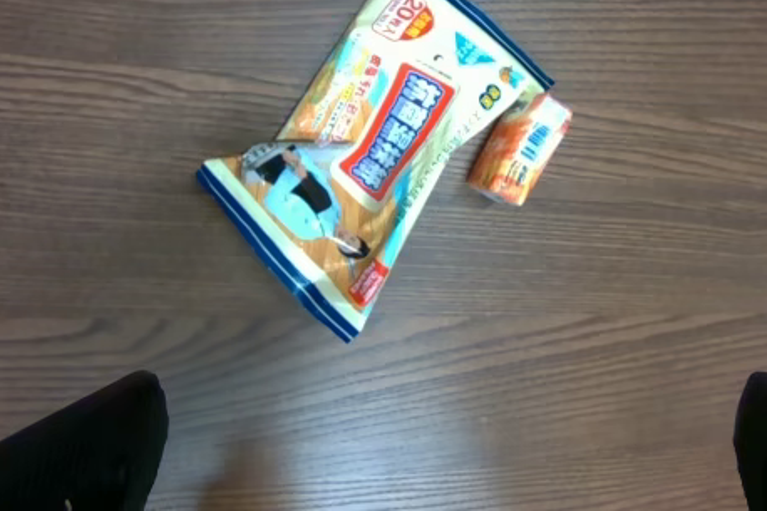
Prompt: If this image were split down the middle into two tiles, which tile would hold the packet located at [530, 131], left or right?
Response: Right

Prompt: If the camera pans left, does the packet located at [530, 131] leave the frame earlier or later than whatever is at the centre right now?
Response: Earlier

